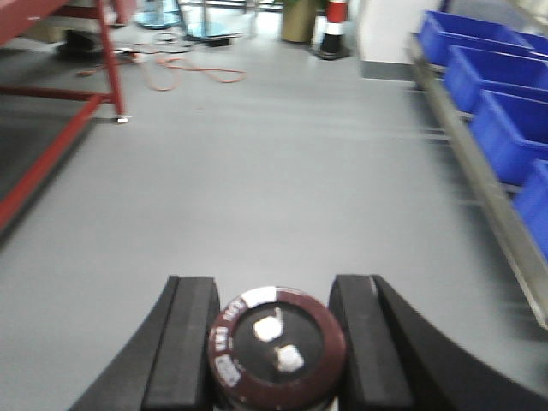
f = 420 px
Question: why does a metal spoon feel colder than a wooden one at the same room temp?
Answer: Metal conducts heat away from your hand faster than wood does.

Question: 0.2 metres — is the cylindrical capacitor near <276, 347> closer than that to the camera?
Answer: Yes.

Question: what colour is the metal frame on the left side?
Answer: The metal frame on the left is red.

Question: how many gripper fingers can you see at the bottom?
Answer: Two fingers

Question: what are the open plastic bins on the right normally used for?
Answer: They're normally used for storing and sorting parts or other small items.

